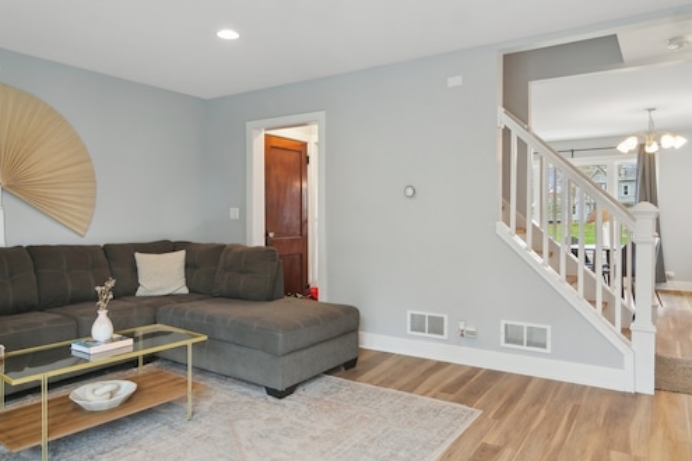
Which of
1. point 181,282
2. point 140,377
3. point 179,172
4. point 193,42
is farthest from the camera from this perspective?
point 179,172

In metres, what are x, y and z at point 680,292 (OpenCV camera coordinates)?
(5.19, 0.96, 7.63)

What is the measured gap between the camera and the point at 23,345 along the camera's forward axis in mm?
3014

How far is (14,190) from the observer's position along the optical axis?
12.6ft

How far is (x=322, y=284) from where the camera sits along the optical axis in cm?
463

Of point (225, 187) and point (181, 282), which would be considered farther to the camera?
point (225, 187)

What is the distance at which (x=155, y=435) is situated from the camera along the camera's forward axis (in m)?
2.61

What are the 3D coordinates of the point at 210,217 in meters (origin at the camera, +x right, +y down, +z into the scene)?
(-1.53, -0.15, 5.45)

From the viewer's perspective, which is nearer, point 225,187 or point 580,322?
point 580,322

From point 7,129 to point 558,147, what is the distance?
26.4 feet

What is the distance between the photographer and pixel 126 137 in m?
4.67

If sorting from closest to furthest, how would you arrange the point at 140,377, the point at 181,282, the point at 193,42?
the point at 140,377 < the point at 193,42 < the point at 181,282

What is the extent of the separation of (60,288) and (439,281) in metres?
3.00

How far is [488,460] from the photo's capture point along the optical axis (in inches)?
93.9

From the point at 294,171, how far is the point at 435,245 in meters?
2.55

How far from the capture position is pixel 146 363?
12.8ft

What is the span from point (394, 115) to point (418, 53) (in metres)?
0.53

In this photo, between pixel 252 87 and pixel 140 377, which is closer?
pixel 140 377

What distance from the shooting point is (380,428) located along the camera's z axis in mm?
2727

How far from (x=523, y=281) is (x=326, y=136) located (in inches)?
85.2

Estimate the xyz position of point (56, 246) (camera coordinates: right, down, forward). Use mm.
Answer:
(-2352, 130, 3920)

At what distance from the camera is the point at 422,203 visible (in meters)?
4.07

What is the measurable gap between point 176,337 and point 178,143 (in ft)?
9.14
